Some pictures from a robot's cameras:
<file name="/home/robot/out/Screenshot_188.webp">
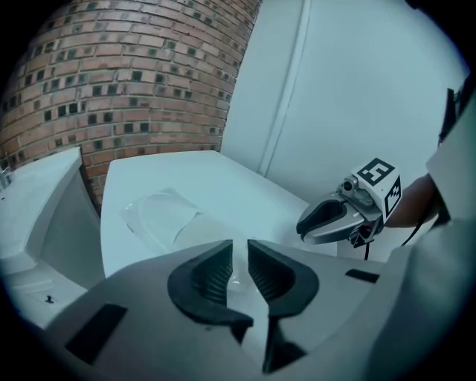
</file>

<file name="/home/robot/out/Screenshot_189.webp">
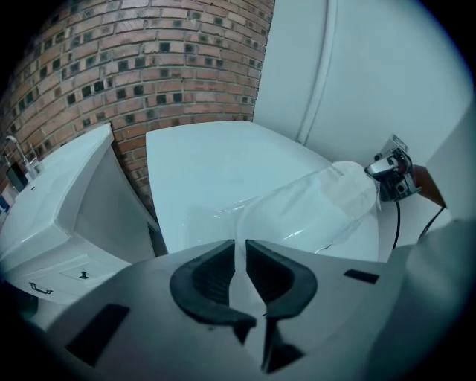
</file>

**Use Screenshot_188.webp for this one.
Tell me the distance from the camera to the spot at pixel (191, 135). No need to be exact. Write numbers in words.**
sixty-two centimetres

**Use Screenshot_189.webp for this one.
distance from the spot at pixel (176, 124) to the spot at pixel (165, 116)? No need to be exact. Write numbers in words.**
seven centimetres

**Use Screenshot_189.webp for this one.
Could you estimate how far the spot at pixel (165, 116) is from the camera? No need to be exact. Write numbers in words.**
forty-three centimetres

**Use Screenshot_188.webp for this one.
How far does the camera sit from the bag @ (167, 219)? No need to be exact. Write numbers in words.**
twenty-one centimetres

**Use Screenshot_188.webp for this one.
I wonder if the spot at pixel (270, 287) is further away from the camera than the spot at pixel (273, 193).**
no

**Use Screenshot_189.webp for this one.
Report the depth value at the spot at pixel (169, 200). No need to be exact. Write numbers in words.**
sixteen centimetres

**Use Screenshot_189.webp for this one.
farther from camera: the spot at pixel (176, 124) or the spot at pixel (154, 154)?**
the spot at pixel (176, 124)

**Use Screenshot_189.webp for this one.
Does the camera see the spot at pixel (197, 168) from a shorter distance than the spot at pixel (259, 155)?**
yes

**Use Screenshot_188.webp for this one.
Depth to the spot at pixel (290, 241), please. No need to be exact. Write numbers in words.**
twenty-four centimetres

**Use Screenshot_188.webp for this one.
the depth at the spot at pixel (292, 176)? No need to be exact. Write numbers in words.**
fifty-two centimetres

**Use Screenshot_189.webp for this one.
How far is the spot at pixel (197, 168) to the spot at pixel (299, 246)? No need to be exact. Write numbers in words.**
twenty-four centimetres

